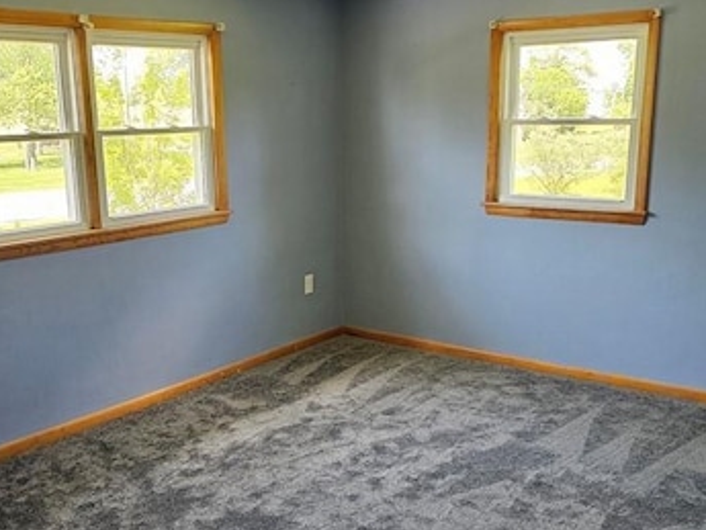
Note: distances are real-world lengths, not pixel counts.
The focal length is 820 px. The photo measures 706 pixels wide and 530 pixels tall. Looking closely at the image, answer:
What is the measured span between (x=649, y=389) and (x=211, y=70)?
120 inches

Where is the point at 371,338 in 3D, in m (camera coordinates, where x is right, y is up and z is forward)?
(0.13, -0.52, 5.75)

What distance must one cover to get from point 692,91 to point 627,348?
1428 mm

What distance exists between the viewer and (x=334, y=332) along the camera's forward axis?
5823 mm

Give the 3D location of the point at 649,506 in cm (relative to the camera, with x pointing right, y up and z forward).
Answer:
(120, -98, 333)

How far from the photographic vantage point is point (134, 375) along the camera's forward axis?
4393 mm

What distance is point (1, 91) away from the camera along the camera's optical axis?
3.71 meters

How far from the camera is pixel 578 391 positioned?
184 inches

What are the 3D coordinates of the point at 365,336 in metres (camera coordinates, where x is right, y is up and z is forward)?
(0.08, -0.51, 5.78)

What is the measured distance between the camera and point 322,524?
125 inches

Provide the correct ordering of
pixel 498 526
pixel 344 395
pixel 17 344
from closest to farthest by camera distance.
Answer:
pixel 498 526, pixel 17 344, pixel 344 395

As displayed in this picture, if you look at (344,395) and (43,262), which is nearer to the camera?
(43,262)

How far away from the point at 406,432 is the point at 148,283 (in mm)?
1600

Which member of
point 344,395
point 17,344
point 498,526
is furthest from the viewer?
point 344,395

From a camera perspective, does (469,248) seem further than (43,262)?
Yes

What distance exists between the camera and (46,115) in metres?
3.90

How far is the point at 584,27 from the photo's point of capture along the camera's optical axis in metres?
4.60

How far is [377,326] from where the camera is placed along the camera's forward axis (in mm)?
5729

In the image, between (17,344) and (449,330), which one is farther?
(449,330)

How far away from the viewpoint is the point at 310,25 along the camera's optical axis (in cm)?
530

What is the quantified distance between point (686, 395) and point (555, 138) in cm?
162

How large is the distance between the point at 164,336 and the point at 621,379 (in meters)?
2.62

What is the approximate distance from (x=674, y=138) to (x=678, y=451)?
5.37ft
